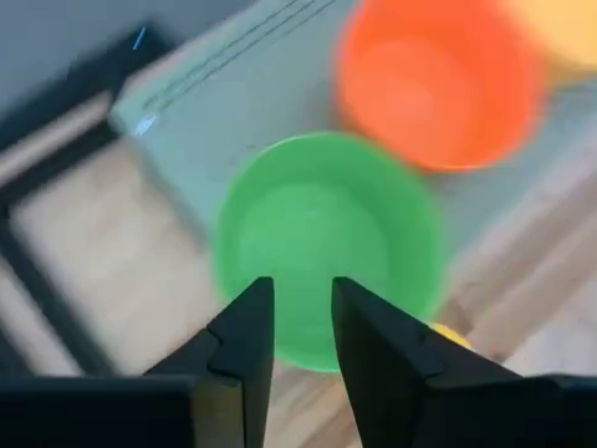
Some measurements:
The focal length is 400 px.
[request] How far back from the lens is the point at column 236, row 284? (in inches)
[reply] It's 8.2 inches away.
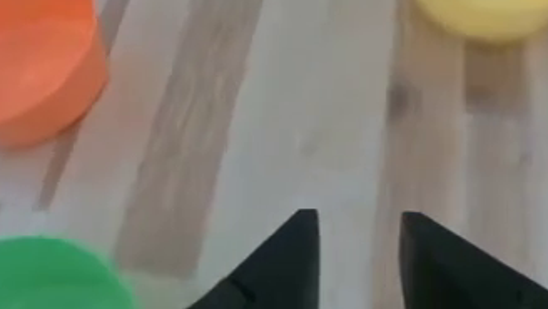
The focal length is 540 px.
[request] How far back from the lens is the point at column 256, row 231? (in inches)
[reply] It's 11.3 inches away.
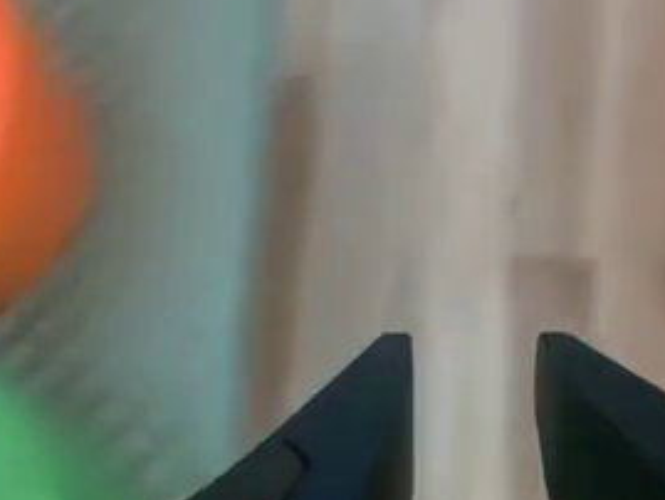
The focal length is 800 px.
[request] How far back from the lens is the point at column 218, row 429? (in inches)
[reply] It's 8.8 inches away.
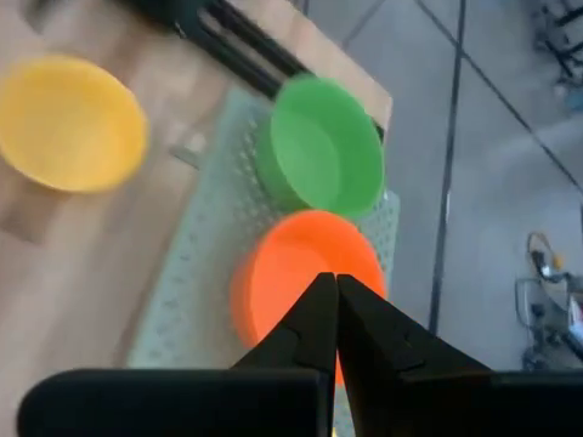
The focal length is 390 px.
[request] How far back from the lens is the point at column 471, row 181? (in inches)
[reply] It's 100.2 inches away.
